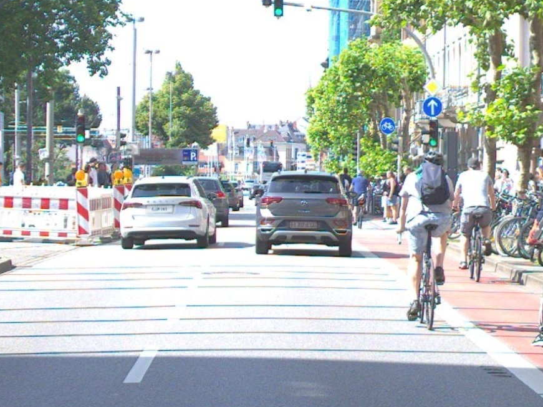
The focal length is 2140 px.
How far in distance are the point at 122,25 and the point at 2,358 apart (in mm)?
58771

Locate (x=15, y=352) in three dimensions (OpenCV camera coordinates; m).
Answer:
(-2.10, 1.22, 17.68)

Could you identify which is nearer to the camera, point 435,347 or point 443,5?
point 435,347

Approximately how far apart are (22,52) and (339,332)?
58375 millimetres

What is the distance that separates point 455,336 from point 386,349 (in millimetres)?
1904

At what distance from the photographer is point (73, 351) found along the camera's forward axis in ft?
57.9

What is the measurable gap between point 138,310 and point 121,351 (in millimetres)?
5167

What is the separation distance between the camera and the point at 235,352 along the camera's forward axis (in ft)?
57.7

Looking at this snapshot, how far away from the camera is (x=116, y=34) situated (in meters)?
74.8

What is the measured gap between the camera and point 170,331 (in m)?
19.9

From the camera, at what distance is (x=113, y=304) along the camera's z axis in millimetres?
24219

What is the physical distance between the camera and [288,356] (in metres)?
17.2

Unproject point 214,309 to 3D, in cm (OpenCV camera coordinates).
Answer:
(-62, 113, 2294)

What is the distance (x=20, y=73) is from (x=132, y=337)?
2341 inches

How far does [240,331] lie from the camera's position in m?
19.9

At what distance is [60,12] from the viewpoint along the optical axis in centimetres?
7459

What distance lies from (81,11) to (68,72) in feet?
7.35

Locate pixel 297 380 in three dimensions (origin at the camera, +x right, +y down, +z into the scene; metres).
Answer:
(0.18, 1.26, 15.28)

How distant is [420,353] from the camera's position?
17756 millimetres
